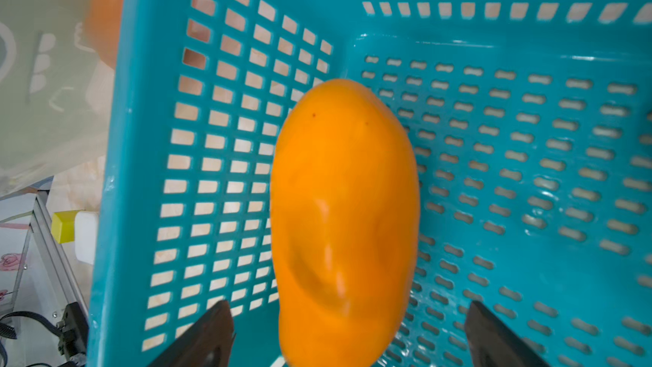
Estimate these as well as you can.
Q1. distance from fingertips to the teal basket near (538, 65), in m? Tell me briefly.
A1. Around 0.132 m, I'd say.

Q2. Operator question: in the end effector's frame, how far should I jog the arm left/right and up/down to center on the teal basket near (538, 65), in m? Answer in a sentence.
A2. It's 0.085 m right and 0.078 m up in the gripper's frame.

